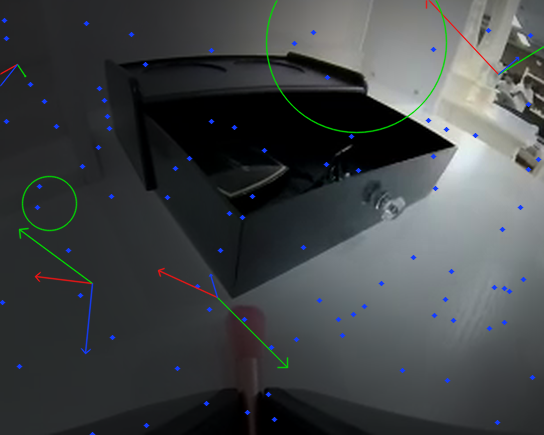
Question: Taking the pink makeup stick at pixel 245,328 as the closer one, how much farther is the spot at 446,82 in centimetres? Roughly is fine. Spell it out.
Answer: forty-three centimetres

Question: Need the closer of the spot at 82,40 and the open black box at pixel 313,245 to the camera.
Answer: the open black box at pixel 313,245

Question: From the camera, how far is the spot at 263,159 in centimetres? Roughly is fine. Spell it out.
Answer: twenty-one centimetres

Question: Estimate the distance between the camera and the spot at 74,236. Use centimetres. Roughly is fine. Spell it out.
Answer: fifteen centimetres

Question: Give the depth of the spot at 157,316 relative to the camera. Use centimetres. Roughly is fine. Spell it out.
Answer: twelve centimetres

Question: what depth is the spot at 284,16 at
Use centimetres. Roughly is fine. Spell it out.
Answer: forty-seven centimetres

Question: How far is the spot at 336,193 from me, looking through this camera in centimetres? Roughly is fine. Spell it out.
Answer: thirteen centimetres

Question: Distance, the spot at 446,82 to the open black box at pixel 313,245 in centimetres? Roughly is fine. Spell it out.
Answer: sixty-four centimetres

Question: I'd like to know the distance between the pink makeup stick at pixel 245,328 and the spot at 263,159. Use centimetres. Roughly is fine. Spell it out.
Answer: fourteen centimetres

